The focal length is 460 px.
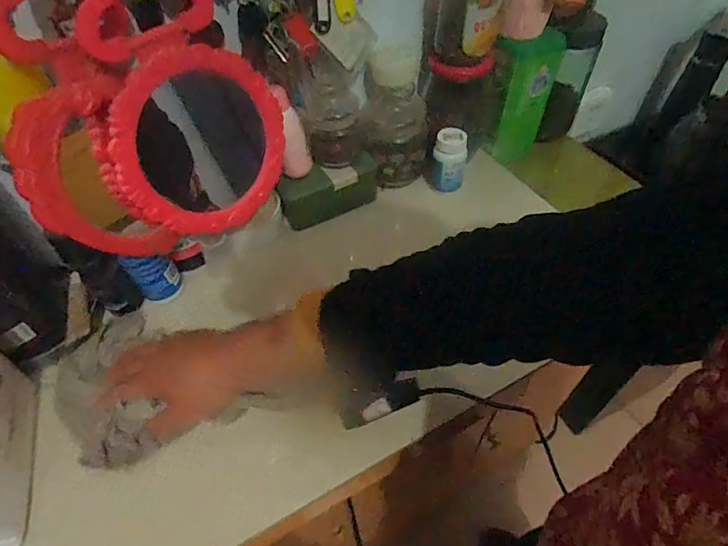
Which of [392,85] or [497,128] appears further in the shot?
[497,128]

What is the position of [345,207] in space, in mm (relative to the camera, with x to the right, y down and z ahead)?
(-25, -88, 616)

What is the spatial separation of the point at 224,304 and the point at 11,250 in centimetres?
21.5

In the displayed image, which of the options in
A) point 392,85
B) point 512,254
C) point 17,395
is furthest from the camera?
point 392,85

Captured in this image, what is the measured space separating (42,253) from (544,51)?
633 mm

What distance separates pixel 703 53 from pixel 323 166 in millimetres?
727

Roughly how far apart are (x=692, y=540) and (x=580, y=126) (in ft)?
2.75

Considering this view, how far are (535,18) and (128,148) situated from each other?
48.9 cm

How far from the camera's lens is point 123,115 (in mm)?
404

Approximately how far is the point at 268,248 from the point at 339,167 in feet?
0.45

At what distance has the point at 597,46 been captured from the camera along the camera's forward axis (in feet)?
2.12

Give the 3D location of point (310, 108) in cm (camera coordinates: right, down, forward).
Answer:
(-6.2, -19.0, 52.9)

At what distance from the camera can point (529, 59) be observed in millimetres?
584

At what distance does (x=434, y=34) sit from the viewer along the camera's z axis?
1.744 ft

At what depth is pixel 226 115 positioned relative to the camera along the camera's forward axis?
1.625 feet

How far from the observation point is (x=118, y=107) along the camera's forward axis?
39.9 centimetres

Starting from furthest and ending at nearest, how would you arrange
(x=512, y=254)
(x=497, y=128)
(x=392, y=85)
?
(x=497, y=128), (x=392, y=85), (x=512, y=254)

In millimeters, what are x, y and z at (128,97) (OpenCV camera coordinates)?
(-208, -155, 405)

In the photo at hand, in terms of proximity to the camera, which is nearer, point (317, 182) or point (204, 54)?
point (204, 54)

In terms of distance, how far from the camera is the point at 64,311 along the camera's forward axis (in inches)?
19.22

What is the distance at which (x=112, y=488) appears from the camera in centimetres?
40.7

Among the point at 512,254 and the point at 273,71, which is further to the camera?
the point at 273,71

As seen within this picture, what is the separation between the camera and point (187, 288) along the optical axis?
0.54 metres
